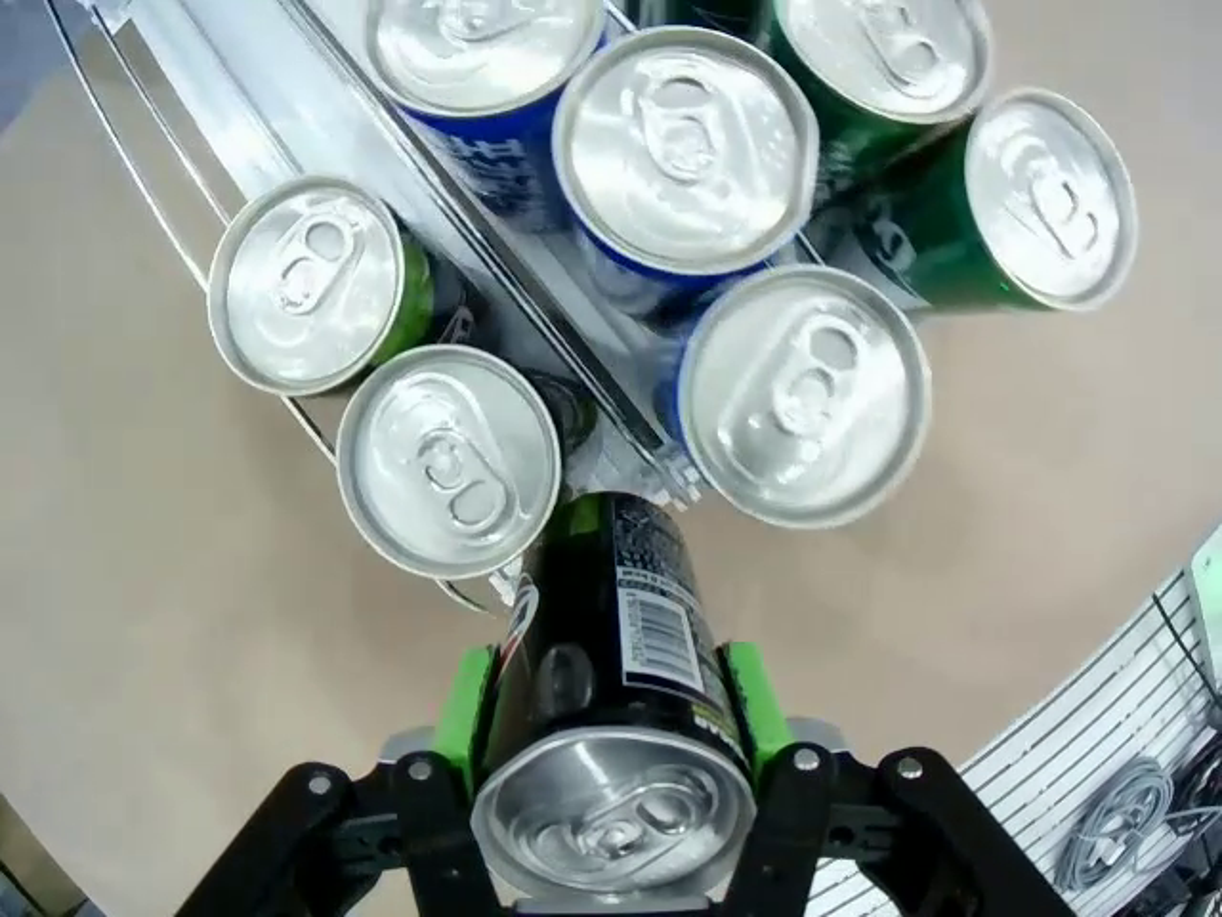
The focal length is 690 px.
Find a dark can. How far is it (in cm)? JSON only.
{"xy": [613, 774], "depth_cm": 10.0}
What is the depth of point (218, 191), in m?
0.25
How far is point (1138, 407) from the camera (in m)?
0.28
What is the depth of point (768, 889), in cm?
7.5
